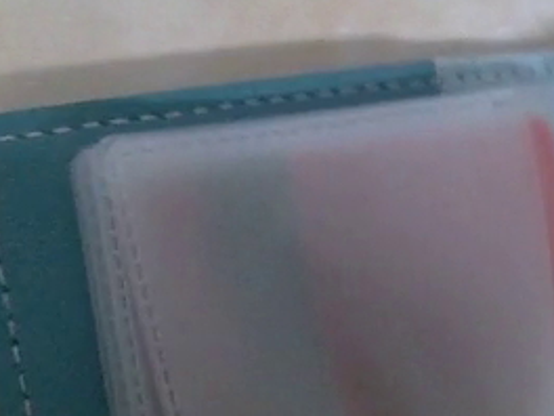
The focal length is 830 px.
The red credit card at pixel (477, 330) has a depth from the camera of 4.0in.
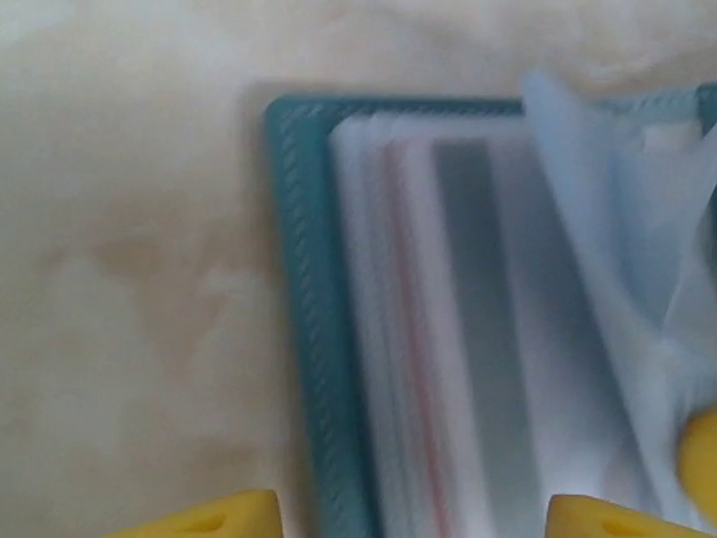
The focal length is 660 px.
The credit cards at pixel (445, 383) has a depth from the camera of 4.6in.
